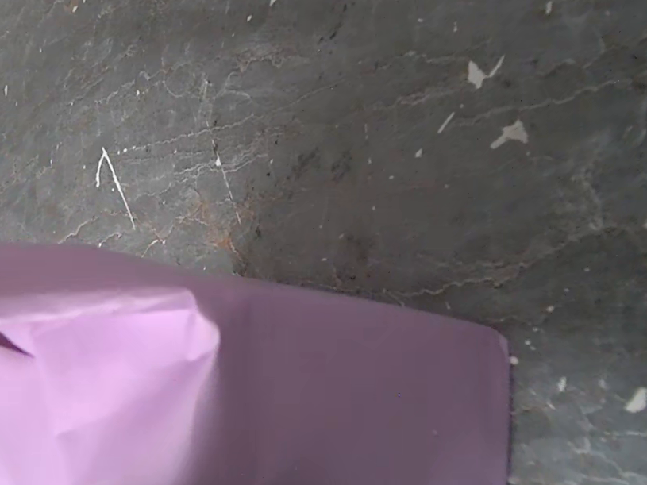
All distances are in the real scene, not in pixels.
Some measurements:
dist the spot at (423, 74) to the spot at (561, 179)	2.4 in
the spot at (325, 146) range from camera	9.1 in
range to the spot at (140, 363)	3.1 in
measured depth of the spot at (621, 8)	6.9 in
